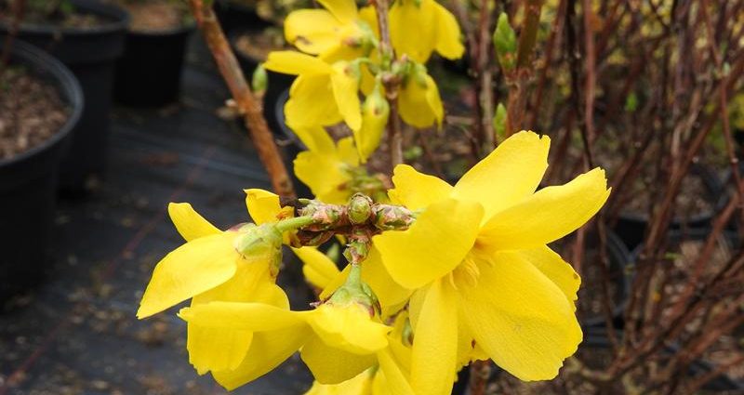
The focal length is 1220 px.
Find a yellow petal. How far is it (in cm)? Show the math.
Location: (546, 214)
Edge pixels: (479, 245), (606, 186)
Size in pixels = √((606 - 479)² + (245 - 186)²) = 140 px
Physical size ≈ 2.5 cm
Distance from the camera = focal length · physical size / size in pixels = 1220 · 2.5 / 140 = 21.8 cm
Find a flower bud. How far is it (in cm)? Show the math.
Location: (372, 123)
Edge pixels: (362, 162), (381, 84)
Size in pixels = √((381 - 362)² + (162 - 84)²) = 80 px
Physical size ≈ 2.0 cm
Distance from the camera = focal length · physical size / size in pixels = 1220 · 2.0 / 80 = 30.5 cm
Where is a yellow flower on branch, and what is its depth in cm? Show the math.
Location: (314, 331)
Edge pixels: (179, 314), (387, 336)
Size in pixels = √((387 - 179)² + (336 - 314)²) = 209 px
Physical size ≈ 3.6 cm
Distance from the camera = focal length · physical size / size in pixels = 1220 · 3.6 / 209 = 21.0 cm
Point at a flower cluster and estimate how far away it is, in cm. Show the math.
Location: (391, 281)
Edge pixels: (138, 314), (603, 203)
Size in pixels = √((603 - 138)² + (314 - 203)²) = 478 px
Physical size ≈ 8.5 cm
Distance from the camera = focal length · physical size / size in pixels = 1220 · 8.5 / 478 = 21.7 cm
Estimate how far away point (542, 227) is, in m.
0.21
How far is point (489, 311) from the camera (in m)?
0.22
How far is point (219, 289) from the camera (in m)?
0.22
